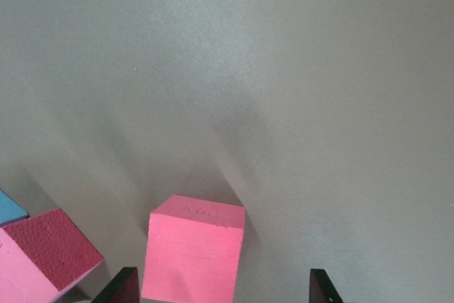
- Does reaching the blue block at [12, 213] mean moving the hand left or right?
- left
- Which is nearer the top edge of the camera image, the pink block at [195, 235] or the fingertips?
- the pink block at [195, 235]
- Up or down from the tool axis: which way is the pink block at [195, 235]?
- up
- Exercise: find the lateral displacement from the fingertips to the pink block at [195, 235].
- 0.8 inches to the left
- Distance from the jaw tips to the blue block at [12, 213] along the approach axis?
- 3.2 inches
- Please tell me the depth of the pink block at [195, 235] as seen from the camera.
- 7.4 inches
